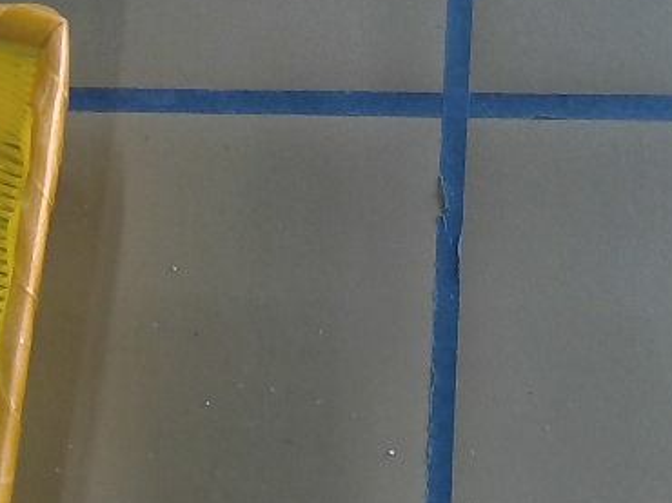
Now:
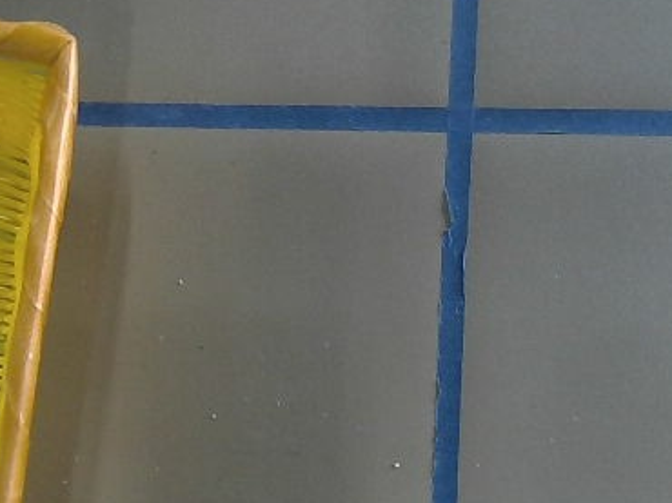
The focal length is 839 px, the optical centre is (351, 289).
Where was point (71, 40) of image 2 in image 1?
[62, 23]
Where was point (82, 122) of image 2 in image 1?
[75, 107]
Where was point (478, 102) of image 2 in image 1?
[473, 87]
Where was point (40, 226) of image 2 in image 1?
[31, 210]
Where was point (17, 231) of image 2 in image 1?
[9, 217]
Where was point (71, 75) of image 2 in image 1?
[62, 58]
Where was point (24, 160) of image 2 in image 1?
[16, 145]
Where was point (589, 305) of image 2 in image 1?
[585, 292]
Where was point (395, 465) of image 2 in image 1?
[389, 453]
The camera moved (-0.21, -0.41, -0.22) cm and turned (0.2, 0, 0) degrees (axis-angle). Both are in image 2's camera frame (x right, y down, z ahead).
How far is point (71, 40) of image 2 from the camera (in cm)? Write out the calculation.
Match in image 1: (62, 23)
Lens distortion: small
Corrected for the turn = (62, 23) rotated by (-0.2, 0, 0) degrees = (62, 26)
Parallax in y = 26 - 40 = -14 px
Pixels from centre = 26 - 289 = -263 px
Depth = (focal length × move down - pixels from centre × move ahead) / parallax = (839 × (-0.41) - (-263) × (-0.22)) / (-14) = (-343.99 - 57.86) / (-14) = -401.85 / (-14) = 28.7 cm
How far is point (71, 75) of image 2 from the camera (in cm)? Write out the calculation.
Match in image 1: (62, 58)
Lens distortion: small
Corrected for the turn = (62, 58) rotated by (-0.2, 0, 0) degrees = (62, 61)
Parallax in y = 61 - 75 = -14 px
Pixels from centre = 61 - 289 = -228 px
Depth = (focal length × move down - pixels from centre × move ahead) / parallax = (839 × (-0.41) - (-228) × (-0.22)) / (-14) = (-343.99 - 50.16) / (-14) = -394.15 / (-14) = 28.2 cm
